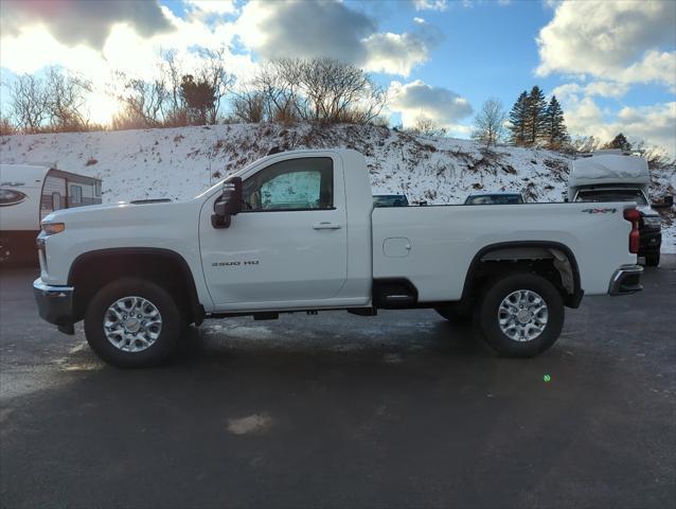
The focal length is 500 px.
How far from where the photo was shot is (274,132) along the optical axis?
27438mm

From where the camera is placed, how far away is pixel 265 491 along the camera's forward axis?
2.90 meters

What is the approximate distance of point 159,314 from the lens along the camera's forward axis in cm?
501

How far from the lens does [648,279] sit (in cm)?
1061

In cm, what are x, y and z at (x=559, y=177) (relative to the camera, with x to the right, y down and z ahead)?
(1113, -385, 2511)

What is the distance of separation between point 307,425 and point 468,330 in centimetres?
349

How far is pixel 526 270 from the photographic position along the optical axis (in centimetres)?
550

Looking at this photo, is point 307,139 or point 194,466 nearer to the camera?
point 194,466

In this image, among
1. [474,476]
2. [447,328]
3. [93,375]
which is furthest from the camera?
[447,328]

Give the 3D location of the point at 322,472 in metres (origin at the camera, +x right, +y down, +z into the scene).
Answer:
(-0.10, 1.35, 3.10)

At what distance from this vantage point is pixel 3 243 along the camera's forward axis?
13.6m

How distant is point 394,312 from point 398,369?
279 cm

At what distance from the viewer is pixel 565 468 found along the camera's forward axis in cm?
312

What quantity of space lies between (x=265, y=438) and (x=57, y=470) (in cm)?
131

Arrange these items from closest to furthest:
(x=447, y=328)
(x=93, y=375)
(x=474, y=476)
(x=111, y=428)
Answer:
1. (x=474, y=476)
2. (x=111, y=428)
3. (x=93, y=375)
4. (x=447, y=328)

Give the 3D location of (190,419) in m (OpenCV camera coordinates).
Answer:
(-1.15, 1.28, 3.90)

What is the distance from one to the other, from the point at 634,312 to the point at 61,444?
7569 mm

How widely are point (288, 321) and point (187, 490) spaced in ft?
14.2

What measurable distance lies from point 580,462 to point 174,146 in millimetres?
27435

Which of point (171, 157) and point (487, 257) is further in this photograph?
point (171, 157)

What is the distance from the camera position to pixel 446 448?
3.39 meters

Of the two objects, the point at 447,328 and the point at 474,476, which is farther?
the point at 447,328

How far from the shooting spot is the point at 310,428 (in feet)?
12.1
